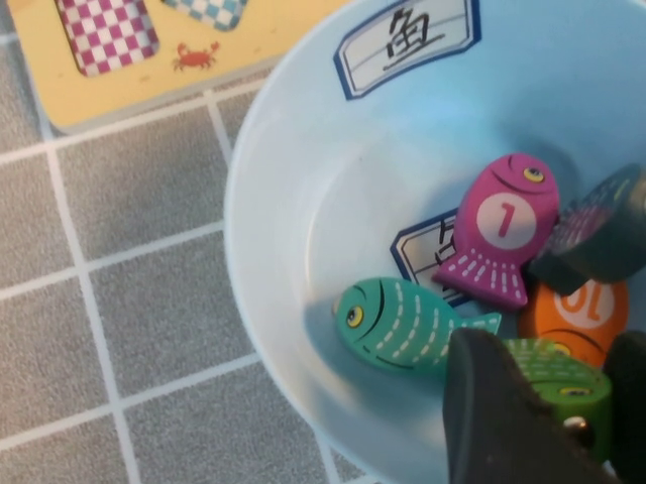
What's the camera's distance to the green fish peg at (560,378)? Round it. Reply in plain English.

Looks like 11 cm.

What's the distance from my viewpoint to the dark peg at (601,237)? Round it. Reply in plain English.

Approximately 12 cm.

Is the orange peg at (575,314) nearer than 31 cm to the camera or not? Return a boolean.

True

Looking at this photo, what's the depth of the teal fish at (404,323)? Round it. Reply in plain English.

It's about 15 cm away.

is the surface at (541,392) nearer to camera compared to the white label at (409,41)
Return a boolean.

True

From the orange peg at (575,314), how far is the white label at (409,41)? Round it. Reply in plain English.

The distance is about 8 cm.

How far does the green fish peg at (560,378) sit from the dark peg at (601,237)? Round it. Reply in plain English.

Looks like 3 cm.

